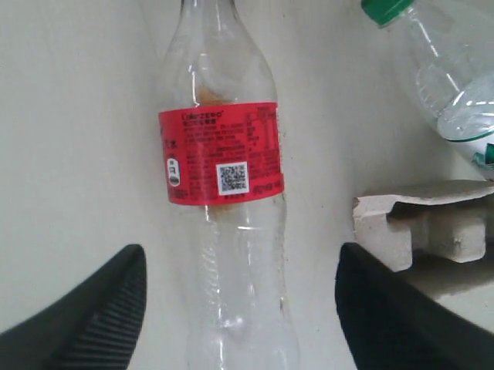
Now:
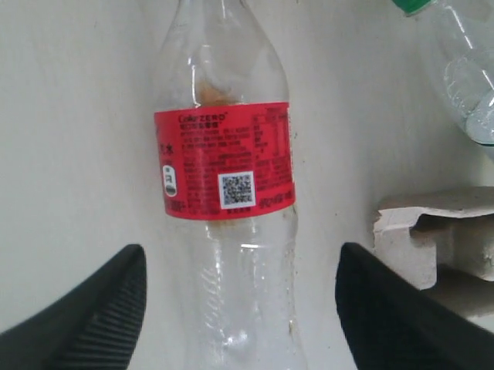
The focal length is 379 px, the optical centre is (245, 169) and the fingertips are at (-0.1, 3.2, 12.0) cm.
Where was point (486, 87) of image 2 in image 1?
[452, 90]
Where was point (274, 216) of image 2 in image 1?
[265, 202]
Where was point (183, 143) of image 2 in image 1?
[186, 138]
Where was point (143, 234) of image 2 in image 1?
[148, 225]
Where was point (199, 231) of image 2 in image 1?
[200, 216]
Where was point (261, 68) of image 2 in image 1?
[252, 74]
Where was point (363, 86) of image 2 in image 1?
[344, 90]
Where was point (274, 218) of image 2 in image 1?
[265, 203]
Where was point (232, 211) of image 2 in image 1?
[229, 197]
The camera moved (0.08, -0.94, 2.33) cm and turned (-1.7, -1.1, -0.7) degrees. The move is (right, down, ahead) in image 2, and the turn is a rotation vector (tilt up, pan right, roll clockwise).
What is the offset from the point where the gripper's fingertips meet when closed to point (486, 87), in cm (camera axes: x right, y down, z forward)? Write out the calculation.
Same point in image 1: (452, 90)
Lens distortion: small
Without the rotation = (452, 90) rotated by (1.7, 1.1, 0.7) degrees = (464, 80)
Disparity in x = 464 − 486 = -22 px
Pixels from centre = 464 − 245 = 219 px
Depth = (focal length × move right − pixels from centre × move ahead) / disparity = (379 × 0.08 − 219 × 2.33) / (-22) = (30.32 − 510.27) / (-22) = -479.95 / (-22) = 21.8 cm
Right of the camera ≈ 13.7 cm
Down from the camera ≈ -4.6 cm
Offset = (right, down, depth) − fingertips = (13.7, -4.6, 21.8) − (-0.1, 3.2, 12.0) = (13.8, -7.8, 9.8) cm
Would the fingertips close on that exact spot? no
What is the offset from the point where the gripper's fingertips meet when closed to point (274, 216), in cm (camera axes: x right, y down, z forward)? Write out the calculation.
Same point in image 1: (265, 202)
Lens distortion: small
Without the rotation = (265, 202) rotated by (1.7, 1.1, 0.7) degrees = (272, 191)
Disparity in y = 191 − 216 = -25 px
Pixels from centre = 191 − 169 = 22 px
Depth = (focal length × move down − pixels from centre × move ahead) / disparity = (379 × (-0.94) − 22 × 2.33) / (-25) = (-356.26 − 51.26) / (-25) = -407.52 / (-25) = 16.3 cm
Right of the camera = (x − centre x) × depth / focal length = (274 − 245) × 16.3 / 379 = 1.2 cm
Down from the camera = (y − centre y) × depth / focal length = (216 − 169) × 16.3 / 379 = 2.0 cm
Offset = (right, down, depth) − fingertips = (1.2, 2.0, 16.3) − (-0.1, 3.2, 12.0) = (1.3, -1.2, 4.3) cm
Would the fingertips close on that exact spot? no
